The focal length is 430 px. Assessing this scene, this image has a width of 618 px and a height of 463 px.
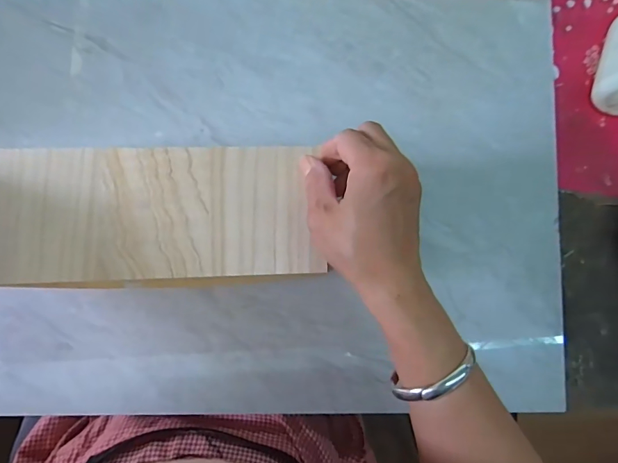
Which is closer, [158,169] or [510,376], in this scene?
[158,169]

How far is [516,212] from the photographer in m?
0.41

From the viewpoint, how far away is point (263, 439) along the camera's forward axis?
377 mm

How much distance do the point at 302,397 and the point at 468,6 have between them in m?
0.41

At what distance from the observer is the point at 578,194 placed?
431mm

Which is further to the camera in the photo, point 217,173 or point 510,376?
point 510,376

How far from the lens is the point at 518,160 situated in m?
0.41

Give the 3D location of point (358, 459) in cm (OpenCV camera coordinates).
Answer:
(5.0, 23.1, 42.0)

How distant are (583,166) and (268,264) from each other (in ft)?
1.13

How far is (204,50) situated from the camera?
40.6cm

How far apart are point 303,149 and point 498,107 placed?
214 millimetres

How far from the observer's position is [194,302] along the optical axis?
0.38 metres

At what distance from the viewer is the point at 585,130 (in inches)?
17.30

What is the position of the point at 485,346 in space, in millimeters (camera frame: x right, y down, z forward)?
(163, 106, 384)

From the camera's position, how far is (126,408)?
1.183 feet

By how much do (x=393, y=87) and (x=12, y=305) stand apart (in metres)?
0.40

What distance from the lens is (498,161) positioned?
41.2 centimetres

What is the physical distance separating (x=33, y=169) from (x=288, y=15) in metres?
0.26

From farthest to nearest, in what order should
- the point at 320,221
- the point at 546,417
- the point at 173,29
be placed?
the point at 546,417
the point at 173,29
the point at 320,221

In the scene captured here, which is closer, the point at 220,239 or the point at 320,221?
the point at 320,221

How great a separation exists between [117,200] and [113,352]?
0.453 feet

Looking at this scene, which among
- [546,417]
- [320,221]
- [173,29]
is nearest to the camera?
[320,221]

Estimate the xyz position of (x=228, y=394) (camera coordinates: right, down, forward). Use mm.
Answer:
(-70, 142, 367)
